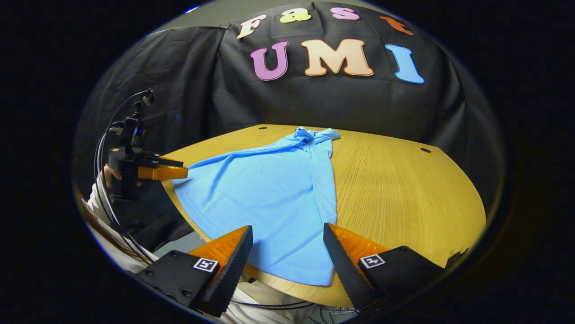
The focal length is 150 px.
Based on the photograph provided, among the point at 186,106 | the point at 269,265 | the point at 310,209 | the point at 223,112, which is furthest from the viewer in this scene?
the point at 223,112

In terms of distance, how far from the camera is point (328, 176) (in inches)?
10.44

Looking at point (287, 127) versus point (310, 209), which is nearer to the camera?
point (310, 209)

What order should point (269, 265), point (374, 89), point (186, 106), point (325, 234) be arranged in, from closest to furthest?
point (269, 265)
point (325, 234)
point (374, 89)
point (186, 106)

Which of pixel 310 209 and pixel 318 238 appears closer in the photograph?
pixel 318 238

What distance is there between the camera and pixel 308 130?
566mm

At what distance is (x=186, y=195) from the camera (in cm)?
22.5

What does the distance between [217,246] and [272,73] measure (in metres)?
0.927

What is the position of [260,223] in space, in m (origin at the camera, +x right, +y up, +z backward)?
(-0.037, -0.087, -0.175)

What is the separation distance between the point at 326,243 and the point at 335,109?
717 mm

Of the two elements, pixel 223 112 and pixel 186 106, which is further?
pixel 223 112

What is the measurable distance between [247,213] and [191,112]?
949 mm

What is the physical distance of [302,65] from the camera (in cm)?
60.1

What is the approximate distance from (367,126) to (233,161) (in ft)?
2.130

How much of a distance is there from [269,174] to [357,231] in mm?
208

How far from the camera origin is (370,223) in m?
0.159

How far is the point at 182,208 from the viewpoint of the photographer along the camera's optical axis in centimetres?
19.3

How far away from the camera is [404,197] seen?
0.193m

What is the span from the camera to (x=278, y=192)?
0.780ft

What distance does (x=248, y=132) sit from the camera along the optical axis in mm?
724

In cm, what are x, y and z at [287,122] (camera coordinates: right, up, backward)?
(-0.6, 30.2, -84.5)

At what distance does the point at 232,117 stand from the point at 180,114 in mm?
396

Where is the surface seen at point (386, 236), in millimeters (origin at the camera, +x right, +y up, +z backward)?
(128, -104, -133)
